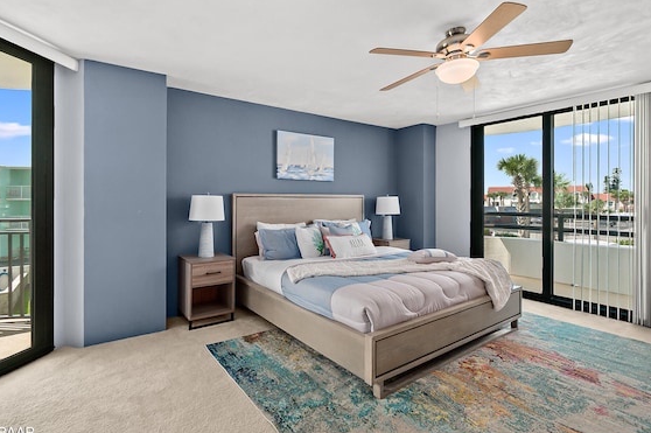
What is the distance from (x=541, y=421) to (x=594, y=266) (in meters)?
2.77

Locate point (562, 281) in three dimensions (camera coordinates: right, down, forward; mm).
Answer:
(2976, 814, 4514)

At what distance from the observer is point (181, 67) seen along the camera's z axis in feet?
10.3

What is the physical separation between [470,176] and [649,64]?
7.71ft

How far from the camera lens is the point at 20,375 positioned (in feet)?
8.20

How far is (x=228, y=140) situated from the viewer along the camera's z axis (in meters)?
4.17

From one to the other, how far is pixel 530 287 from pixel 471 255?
0.83 metres

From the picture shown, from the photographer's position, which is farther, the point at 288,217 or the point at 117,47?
the point at 288,217

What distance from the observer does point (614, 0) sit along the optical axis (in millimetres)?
2131

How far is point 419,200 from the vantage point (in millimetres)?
5683

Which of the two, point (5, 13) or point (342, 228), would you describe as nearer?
point (5, 13)

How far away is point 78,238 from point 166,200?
89cm

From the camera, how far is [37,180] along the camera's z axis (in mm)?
2761

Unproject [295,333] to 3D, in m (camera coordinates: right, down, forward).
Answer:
(-0.26, 0.99, 2.98)

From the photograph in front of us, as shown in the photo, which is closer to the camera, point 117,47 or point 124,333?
point 117,47

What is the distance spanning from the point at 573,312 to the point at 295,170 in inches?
149

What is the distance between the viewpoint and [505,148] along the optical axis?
507cm

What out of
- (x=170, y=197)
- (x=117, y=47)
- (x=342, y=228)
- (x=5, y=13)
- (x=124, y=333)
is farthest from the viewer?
(x=342, y=228)

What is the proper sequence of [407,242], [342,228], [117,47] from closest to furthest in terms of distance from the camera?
[117,47] → [342,228] → [407,242]

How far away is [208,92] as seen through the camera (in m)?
3.93

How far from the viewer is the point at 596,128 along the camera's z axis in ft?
13.3

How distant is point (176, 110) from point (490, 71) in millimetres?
3253

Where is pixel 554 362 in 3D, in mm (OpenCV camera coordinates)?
(1828, 1161, 2889)
